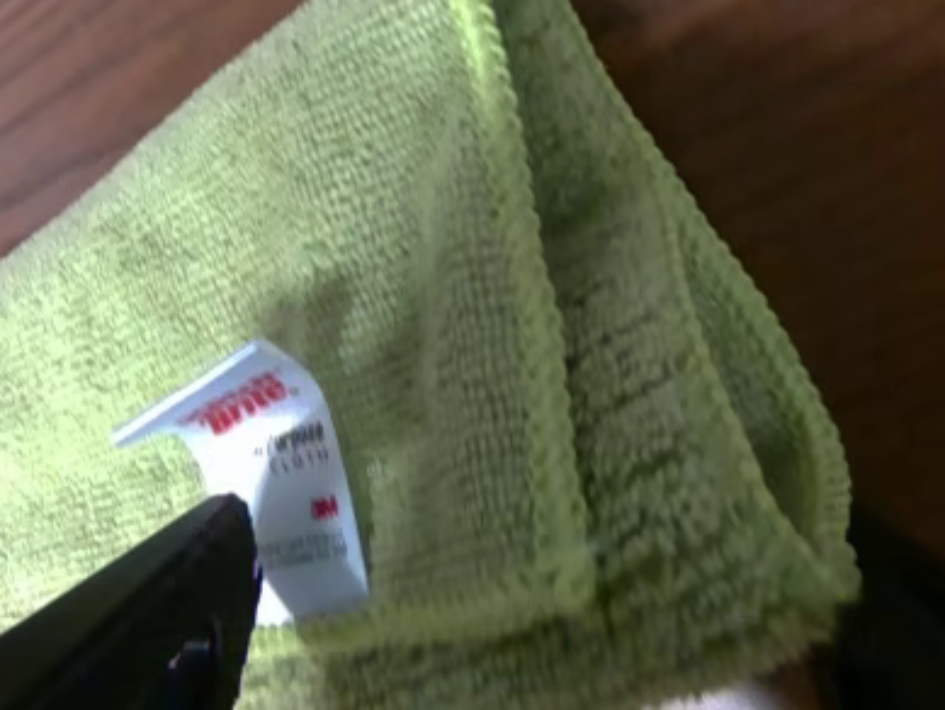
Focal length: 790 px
Operator: Quick one: fingertip distance to the cloth at pixel (404, 207) in millimeters? Answer in JSON.
Robot: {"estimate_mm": 45}
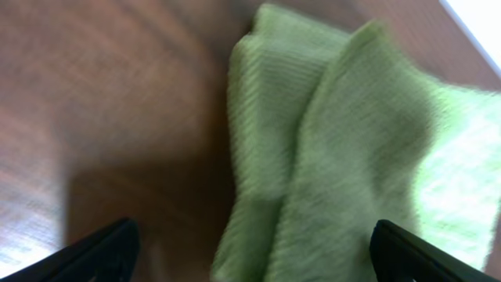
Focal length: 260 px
Operator: Quick one: fingertip distance to the cloth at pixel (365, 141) in millimeters? Answer in JSON.
Robot: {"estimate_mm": 63}
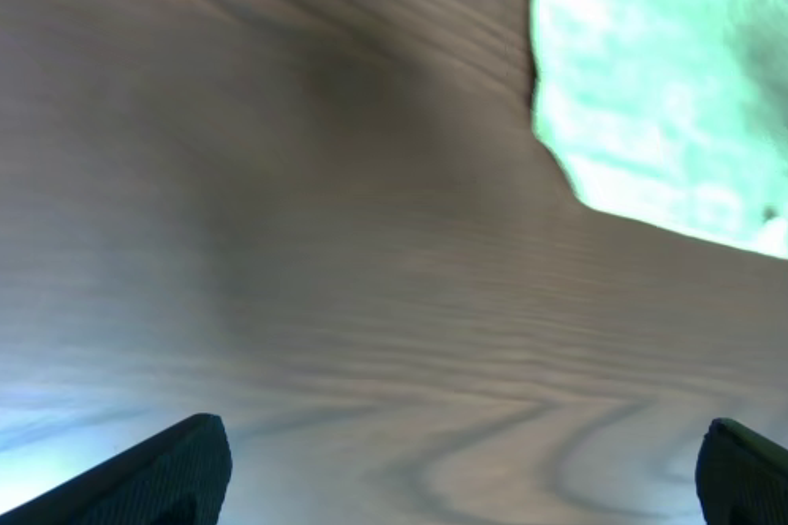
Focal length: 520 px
Operator: Quick one: fingertip distance to the cloth at pixel (678, 54) in millimeters? Answer in JSON.
Robot: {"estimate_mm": 396}
